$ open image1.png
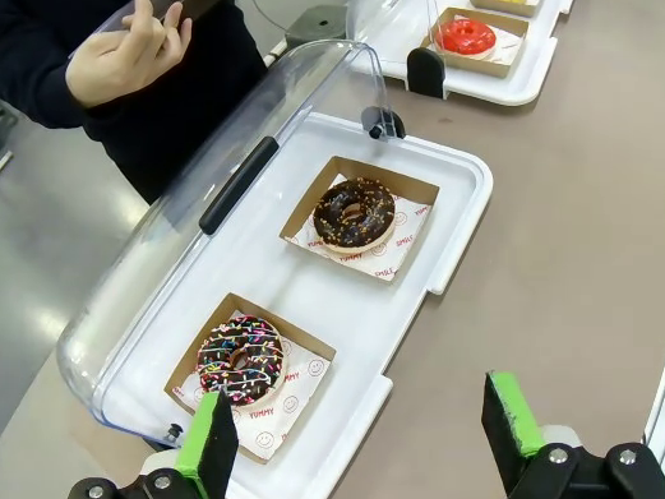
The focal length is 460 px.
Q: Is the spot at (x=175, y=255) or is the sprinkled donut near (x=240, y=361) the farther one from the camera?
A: sprinkled donut near (x=240, y=361)
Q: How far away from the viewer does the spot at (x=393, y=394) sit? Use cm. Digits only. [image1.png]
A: 43.4
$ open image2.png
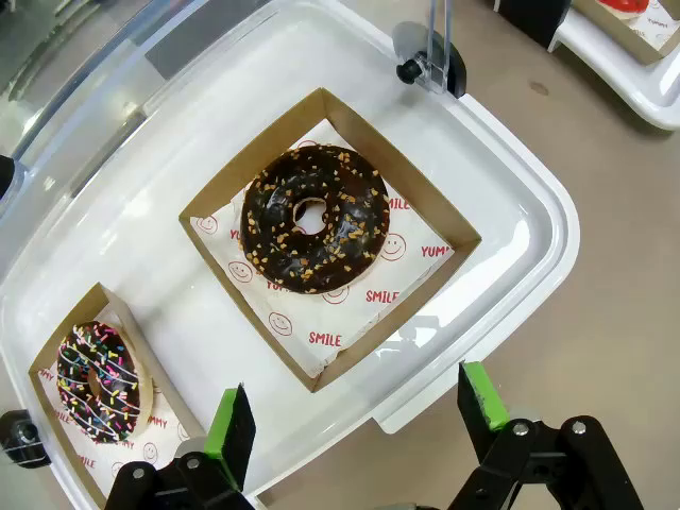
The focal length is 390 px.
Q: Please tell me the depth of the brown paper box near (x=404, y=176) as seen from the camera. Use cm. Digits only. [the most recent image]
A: 22.6
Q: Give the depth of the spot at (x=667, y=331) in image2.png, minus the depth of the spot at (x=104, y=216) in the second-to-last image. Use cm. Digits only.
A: -177.6
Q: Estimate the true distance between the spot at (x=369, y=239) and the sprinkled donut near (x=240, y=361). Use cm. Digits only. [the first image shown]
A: 18.5
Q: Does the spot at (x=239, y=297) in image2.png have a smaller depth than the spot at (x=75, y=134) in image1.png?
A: yes
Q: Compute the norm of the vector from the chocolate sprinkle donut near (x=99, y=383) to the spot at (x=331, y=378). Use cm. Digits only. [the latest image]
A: 16.4
